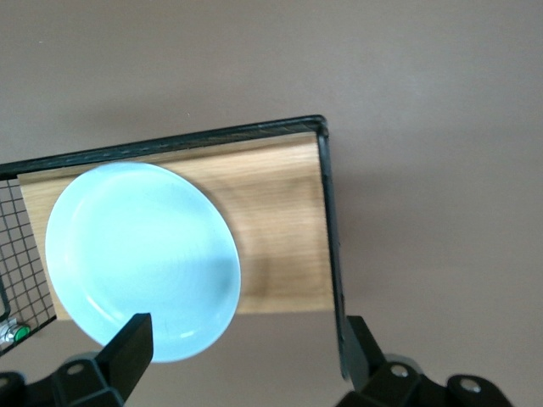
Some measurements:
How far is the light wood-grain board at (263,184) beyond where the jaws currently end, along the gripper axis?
Approx. 0.12m.

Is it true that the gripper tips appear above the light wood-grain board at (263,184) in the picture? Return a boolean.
False.

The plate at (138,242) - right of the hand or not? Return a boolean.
False

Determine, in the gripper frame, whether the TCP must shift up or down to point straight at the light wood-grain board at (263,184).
Up.

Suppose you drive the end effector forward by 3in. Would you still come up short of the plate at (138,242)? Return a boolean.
True

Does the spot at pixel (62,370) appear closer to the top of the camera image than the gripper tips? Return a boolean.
False.

